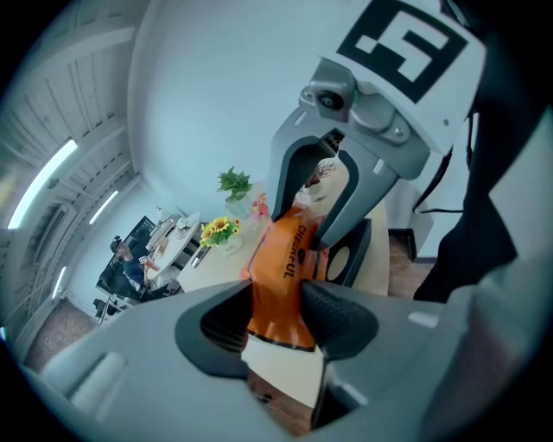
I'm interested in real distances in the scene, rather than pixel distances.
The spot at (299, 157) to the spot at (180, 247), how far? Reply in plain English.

From the spot at (299, 157) to the spot at (180, 247) it is 131.8 centimetres.

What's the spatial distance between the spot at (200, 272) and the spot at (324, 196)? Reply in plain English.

The segment joining the spot at (200, 272) and the spot at (324, 196) has a length of 72.5 centimetres.

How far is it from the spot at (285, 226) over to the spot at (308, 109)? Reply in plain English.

The spot at (285, 226) and the spot at (308, 109) sit about 10.0 centimetres from each other.

